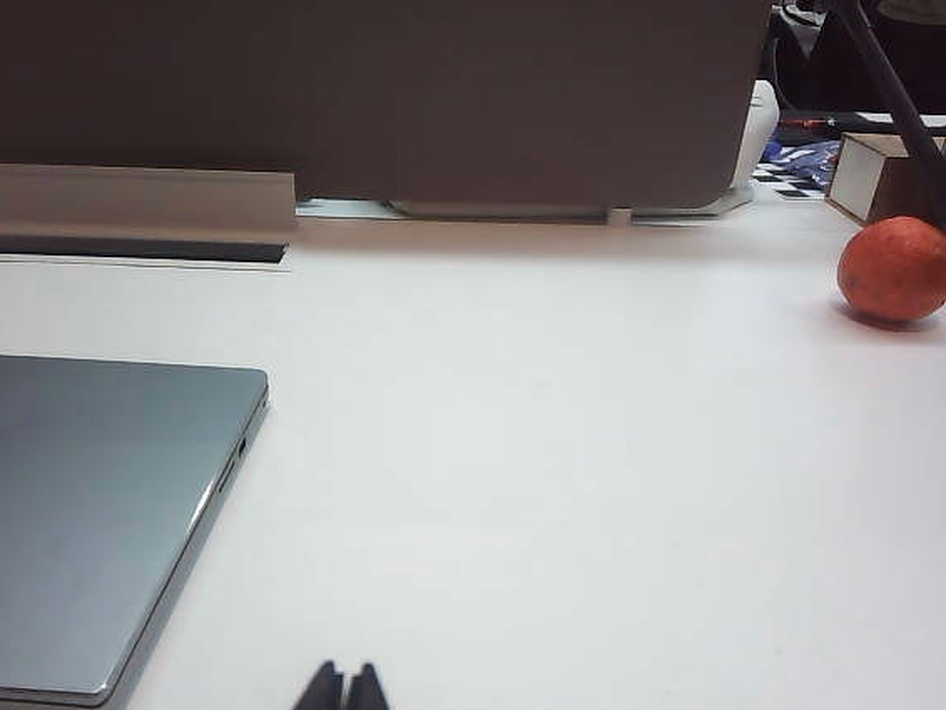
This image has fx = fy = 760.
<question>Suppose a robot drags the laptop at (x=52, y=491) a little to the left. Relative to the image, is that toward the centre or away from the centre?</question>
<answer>Away from the centre</answer>
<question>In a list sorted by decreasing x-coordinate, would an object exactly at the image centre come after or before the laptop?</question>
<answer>Before</answer>
